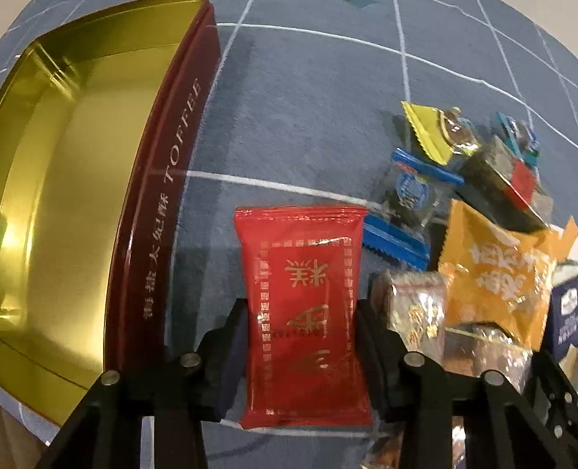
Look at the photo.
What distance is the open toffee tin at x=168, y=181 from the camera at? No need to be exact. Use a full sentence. Measured from the camera, the open toffee tin at x=168, y=181 is 120 millimeters away.
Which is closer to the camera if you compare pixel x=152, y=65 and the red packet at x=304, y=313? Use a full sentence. In the comparison between pixel x=152, y=65 and the red packet at x=304, y=313, the closer to the camera is the red packet at x=304, y=313.
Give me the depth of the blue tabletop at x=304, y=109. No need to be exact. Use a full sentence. In camera coordinates, the blue tabletop at x=304, y=109 has a depth of 152 millimeters.
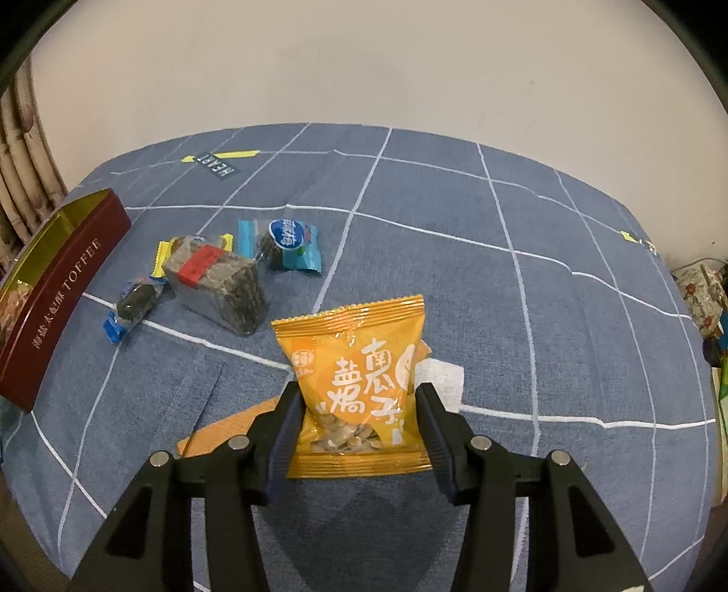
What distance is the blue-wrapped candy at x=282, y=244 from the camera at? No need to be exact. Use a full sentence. Measured from the camera, the blue-wrapped candy at x=282, y=244 is 159 millimeters away.
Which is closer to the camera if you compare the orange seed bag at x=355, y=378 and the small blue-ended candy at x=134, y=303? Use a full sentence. In the comparison between the orange seed bag at x=355, y=378 and the small blue-ended candy at x=134, y=303, the closer to the camera is the orange seed bag.
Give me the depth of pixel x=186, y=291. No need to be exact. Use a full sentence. In camera coordinates, pixel x=186, y=291 has a depth of 136 millimeters.
